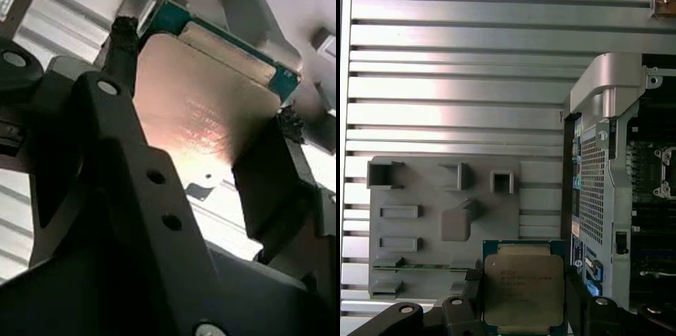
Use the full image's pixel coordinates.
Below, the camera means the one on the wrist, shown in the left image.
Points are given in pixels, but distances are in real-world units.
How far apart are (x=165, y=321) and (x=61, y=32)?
374mm

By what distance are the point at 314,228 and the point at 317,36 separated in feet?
1.050

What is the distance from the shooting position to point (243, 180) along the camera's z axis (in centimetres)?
15.1

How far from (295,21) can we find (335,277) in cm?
33.6

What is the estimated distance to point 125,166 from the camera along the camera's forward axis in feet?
0.278

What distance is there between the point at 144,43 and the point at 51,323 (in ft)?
0.287

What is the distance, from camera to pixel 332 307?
8.5cm

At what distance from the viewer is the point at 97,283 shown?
0.073 m

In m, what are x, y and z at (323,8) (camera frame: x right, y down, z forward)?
(0.119, -0.122, 0.386)

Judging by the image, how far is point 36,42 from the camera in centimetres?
41.1

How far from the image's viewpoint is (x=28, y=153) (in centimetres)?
10.5

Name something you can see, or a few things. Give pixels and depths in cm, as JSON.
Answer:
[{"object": "cpu", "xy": [194, 113], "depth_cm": 14.5}]

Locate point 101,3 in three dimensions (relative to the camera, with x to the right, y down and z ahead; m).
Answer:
(-0.051, -0.128, 0.391)

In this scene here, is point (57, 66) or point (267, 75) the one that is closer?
point (57, 66)

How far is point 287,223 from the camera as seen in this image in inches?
4.97

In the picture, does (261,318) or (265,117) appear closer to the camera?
(261,318)

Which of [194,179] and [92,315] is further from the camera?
[194,179]

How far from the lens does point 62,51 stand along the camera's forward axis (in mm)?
415
